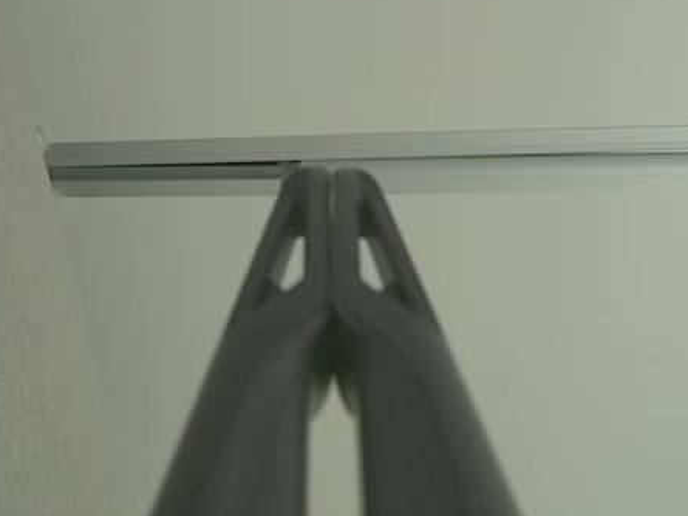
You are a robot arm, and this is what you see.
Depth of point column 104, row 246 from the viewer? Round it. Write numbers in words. Eighty-three centimetres.
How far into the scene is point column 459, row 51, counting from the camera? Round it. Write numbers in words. Seventy centimetres.
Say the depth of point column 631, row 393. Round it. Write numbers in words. Ninety-three centimetres.
